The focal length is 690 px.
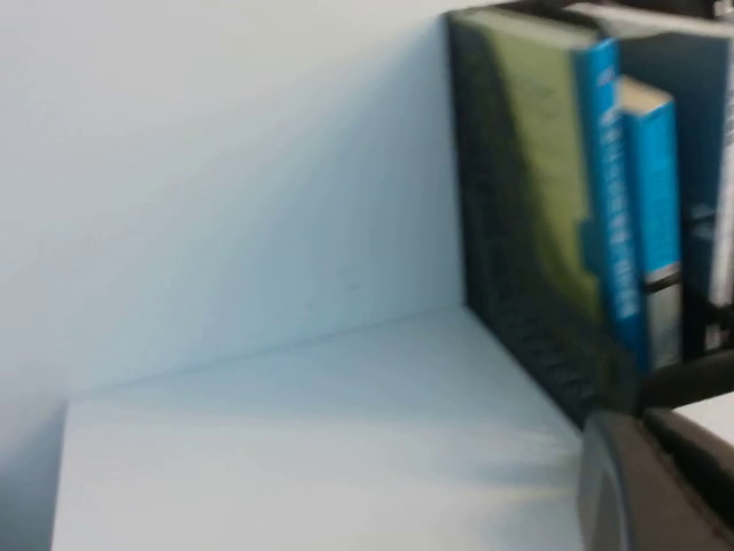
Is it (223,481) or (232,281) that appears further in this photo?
(232,281)

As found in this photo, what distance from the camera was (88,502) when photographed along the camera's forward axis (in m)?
0.486

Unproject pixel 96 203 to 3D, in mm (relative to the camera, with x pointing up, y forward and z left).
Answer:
(63, 540, 206)

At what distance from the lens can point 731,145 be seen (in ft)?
1.349

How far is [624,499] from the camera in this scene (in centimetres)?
8.6

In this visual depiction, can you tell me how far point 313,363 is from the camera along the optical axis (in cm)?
61.9

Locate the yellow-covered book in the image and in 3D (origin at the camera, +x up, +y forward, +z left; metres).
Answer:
(540,172), at (0.077, 0.478, -0.122)

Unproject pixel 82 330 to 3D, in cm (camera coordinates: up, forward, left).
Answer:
(-3.7, 57.9, 23.3)

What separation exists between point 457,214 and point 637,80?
0.215 metres

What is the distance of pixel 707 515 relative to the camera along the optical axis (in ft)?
0.261

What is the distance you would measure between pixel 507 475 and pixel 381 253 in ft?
0.787

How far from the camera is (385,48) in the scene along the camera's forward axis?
0.557 meters

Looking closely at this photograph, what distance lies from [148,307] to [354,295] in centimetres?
18.4

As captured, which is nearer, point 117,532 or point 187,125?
point 117,532

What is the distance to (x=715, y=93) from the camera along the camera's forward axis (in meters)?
0.408

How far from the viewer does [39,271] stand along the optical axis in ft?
1.799

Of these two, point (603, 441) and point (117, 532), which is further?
point (117, 532)

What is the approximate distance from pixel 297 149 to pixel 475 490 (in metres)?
0.299
